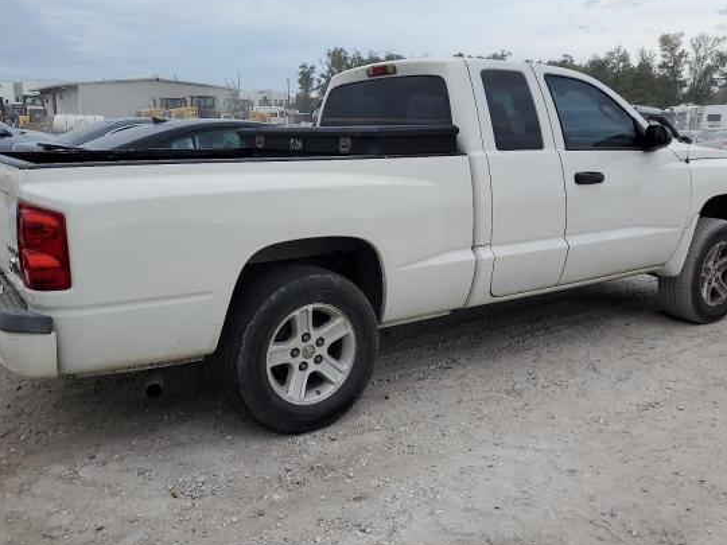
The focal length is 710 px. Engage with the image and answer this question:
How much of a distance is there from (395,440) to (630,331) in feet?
8.42

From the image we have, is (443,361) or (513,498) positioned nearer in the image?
(513,498)

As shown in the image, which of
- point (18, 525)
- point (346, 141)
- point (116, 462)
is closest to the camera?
point (18, 525)

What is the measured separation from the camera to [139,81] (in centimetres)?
6161

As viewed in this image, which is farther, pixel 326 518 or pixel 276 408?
pixel 276 408

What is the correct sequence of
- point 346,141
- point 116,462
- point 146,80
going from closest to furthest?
point 116,462, point 346,141, point 146,80

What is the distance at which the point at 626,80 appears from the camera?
51.4 meters

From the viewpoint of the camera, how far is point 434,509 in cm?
300

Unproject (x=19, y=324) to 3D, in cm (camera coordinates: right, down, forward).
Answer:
(-142, 22, 290)

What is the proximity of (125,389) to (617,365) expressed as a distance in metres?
3.09

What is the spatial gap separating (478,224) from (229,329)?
1.54m

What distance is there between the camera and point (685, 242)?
529 centimetres

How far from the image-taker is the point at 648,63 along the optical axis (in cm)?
5393

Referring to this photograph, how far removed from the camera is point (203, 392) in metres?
4.17

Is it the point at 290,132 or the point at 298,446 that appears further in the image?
the point at 290,132

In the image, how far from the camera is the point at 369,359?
3.75 m

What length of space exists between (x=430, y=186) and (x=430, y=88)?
0.84 meters

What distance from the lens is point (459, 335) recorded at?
5180mm

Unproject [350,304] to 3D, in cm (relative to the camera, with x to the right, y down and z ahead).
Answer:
(-7, 16, 361)

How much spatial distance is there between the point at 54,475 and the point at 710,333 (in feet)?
14.9

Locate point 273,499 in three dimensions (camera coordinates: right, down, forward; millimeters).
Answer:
(-386, 978, 3070)

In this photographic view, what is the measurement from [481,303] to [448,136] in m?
1.01

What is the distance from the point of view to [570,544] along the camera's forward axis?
2785 mm
